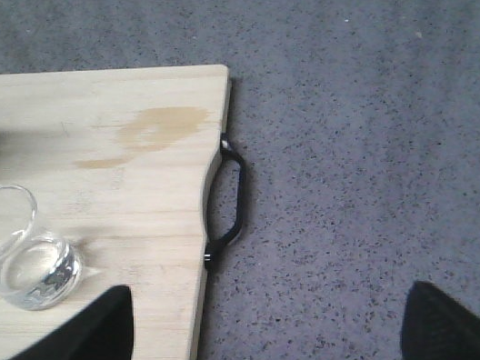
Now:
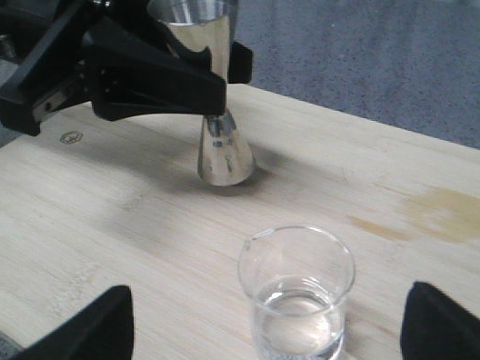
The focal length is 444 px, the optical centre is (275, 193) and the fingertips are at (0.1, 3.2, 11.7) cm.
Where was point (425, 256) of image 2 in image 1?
[141, 169]
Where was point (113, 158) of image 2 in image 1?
out of view
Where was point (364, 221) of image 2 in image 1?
[87, 161]
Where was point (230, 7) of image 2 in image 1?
out of view
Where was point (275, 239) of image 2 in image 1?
out of view
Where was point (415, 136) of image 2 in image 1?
[122, 72]
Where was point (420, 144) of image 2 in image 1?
[127, 77]
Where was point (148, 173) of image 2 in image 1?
out of view
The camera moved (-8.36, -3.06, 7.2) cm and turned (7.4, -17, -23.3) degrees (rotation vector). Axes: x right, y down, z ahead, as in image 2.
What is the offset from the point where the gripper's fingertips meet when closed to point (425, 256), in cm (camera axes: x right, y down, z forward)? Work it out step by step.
Same point in image 1: (141, 169)
Lens distortion: small
Corrected for the turn = (141, 169) rotated by (-7.4, 17, 23.3) degrees = (282, 202)
Shift in x = 282 - 425 = -143 px
Pixels from centre = 282 - 275 = 7 px
Depth = (focal length * move right - pixels from centre * move ahead) / shift = (444 * (-8.36) - 7 * 7.2) / (-143) = (-3711.84 - 50.4) / (-143) = -3762.24 / (-143) = 26.3 cm
Right of the camera = (x - centre x) * depth / focal length = (425 - 275) * 26.3 / 444 = 8.9 cm
Down from the camera = (y - centre y) * depth / focal length = (256 - 193) * 26.3 / 444 = 3.7 cm
Offset = (right, down, depth) - fingertips = (8.9, 3.7, 26.3) - (0.1, 3.2, 11.7) = (8.8, 0.5, 14.6) cm
Is that point where the fingertips would close? no
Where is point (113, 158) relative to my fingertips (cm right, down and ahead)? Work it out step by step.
Same point in image 1: out of view, so can't triangulate
Estimated depth ≈ 34.0 cm
Right of the camera = (x - centre x) * depth / focal length = (113 - 275) * 34.0 / 444 = -12.4 cm
Down from the camera = (y - centre y) * depth / focal length = (158 - 193) * 34.0 / 444 = -2.7 cm
Offset = (right, down, depth) - fingertips = (-12.4, -2.7, 34.0) - (0.1, 3.2, 11.7) = (-12.5, -5.9, 22.3) cm
Is that point where the fingertips would close? no
